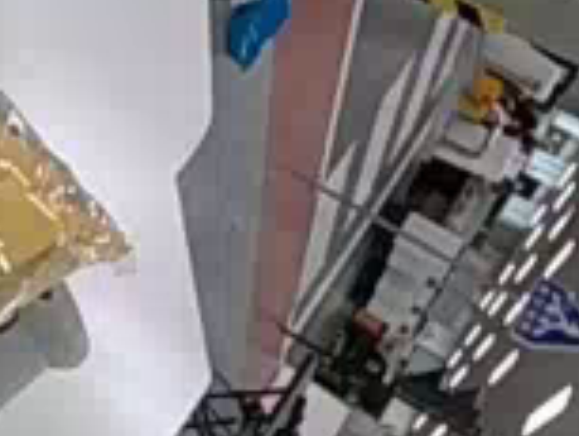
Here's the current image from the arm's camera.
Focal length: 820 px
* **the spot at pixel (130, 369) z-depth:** 116.8 centimeters
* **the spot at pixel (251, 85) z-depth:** 339.0 centimeters
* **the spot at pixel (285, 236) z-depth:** 581.2 centimeters
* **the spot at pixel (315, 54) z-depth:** 428.6 centimeters
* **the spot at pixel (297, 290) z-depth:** 682.9 centimeters
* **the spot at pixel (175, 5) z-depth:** 62.2 centimeters
